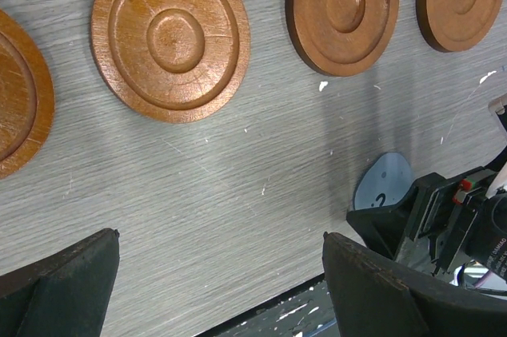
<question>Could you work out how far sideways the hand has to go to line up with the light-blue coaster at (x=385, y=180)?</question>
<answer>Right: 174 millimetres</answer>
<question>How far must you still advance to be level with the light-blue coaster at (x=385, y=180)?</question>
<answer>164 millimetres</answer>
